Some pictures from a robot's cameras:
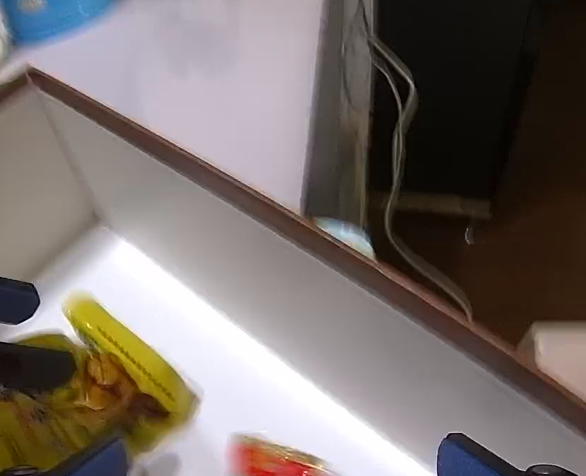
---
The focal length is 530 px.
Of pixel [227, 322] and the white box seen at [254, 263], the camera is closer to the white box seen at [254, 263].
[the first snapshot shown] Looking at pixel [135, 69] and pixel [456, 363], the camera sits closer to pixel [456, 363].
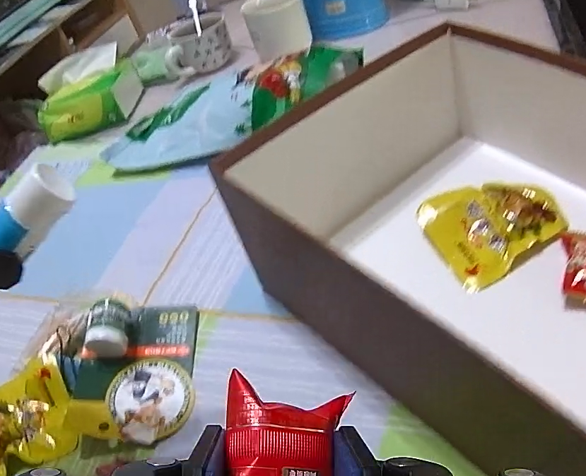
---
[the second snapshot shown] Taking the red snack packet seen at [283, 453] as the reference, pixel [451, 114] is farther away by 33.5 centimetres.
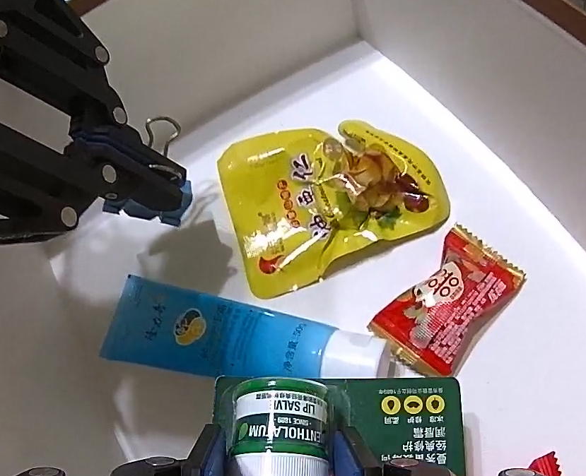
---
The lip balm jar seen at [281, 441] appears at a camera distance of 12.8 centimetres.
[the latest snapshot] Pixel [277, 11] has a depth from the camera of 29.0 centimetres.
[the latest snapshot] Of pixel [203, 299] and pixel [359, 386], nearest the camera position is pixel [359, 386].
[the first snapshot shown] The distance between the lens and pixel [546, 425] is 12.8 centimetres.
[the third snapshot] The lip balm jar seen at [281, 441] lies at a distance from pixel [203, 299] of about 12.5 centimetres.
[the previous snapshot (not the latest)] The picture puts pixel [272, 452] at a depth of 12.5 centimetres.
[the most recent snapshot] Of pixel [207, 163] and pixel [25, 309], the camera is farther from pixel [207, 163].
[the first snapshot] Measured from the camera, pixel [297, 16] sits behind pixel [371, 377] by 29.1 centimetres.
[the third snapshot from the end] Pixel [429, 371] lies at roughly 15.6 centimetres from the camera.
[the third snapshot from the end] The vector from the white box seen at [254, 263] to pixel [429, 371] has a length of 7.6 centimetres.
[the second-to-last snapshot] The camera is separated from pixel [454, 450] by 27.5 centimetres.
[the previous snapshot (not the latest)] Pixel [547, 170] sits 41.6 centimetres from the camera.
